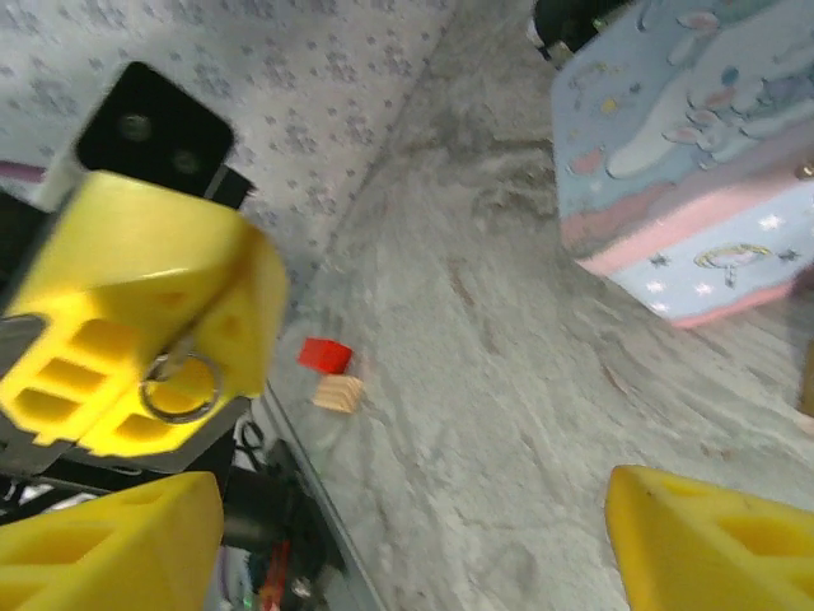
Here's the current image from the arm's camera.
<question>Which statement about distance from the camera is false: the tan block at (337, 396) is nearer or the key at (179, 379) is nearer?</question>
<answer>The tan block is nearer</answer>
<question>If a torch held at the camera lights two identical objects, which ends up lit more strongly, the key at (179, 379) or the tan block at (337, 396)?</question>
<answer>The key</answer>
